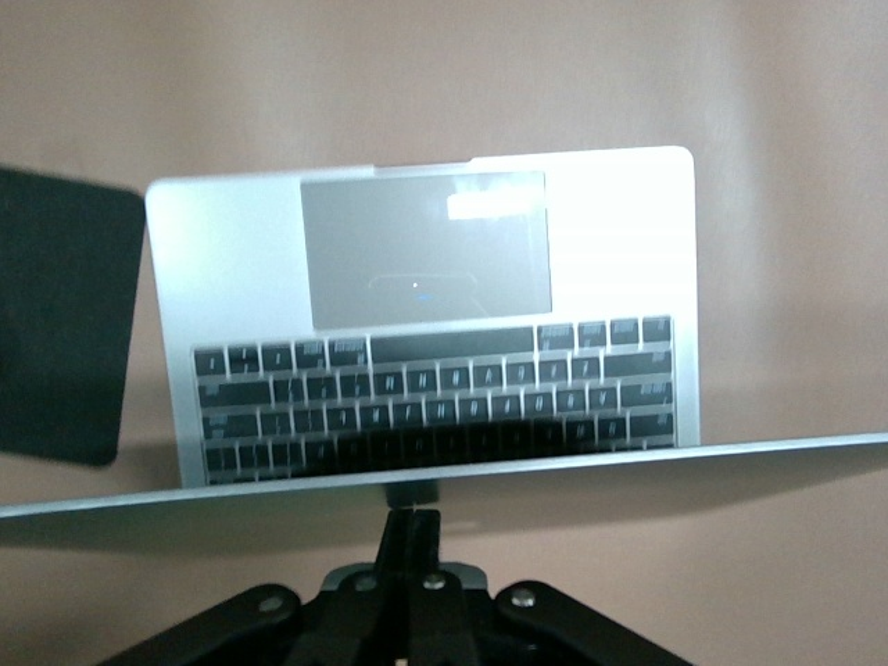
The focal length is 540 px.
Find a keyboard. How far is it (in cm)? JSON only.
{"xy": [375, 403], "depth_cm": 30.7}
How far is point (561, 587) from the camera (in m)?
0.327
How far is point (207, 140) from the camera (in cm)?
29.7
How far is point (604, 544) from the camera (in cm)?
32.5
